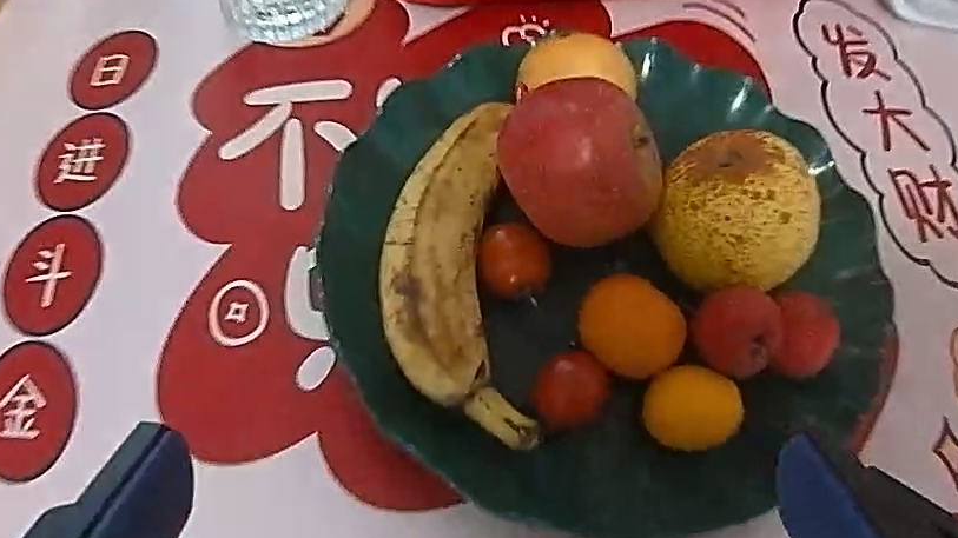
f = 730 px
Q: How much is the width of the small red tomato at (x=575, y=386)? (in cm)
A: 2.8 cm
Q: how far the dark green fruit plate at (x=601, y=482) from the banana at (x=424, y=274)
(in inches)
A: 3.7 in
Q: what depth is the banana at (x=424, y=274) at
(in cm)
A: 24.9 cm
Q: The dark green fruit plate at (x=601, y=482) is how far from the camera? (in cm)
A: 23.3 cm
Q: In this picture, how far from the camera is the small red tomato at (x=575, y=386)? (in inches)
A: 9.5 in
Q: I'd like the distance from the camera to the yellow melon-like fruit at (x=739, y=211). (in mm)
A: 246 mm
